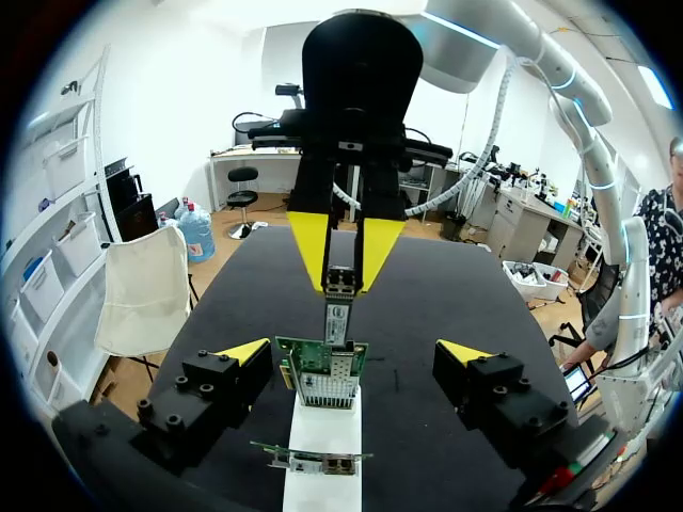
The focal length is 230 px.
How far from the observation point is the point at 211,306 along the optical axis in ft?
1.101

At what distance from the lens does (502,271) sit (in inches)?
19.95

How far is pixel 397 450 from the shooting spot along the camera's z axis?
184 millimetres

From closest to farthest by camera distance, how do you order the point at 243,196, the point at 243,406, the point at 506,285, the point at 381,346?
the point at 243,406 < the point at 381,346 < the point at 506,285 < the point at 243,196

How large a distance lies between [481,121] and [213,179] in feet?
11.484

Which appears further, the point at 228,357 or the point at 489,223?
the point at 489,223

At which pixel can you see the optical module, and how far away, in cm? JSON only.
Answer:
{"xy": [336, 318], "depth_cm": 13.5}

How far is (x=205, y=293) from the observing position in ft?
1.175

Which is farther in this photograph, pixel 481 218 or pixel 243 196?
pixel 481 218

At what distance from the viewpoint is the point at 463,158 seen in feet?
6.439

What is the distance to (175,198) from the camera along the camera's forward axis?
1.713 meters

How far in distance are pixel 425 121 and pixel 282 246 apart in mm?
2693

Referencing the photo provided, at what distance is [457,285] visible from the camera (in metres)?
0.447

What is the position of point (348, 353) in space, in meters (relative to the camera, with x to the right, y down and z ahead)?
(-0.002, 0.065, 0.148)

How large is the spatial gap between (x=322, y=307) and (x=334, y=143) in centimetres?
28.4

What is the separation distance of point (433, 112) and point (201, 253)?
2.983 meters

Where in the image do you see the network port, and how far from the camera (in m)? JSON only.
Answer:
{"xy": [338, 368], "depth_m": 0.159}

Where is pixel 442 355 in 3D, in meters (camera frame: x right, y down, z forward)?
(0.042, 0.044, 0.092)

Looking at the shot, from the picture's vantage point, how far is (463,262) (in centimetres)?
52.2
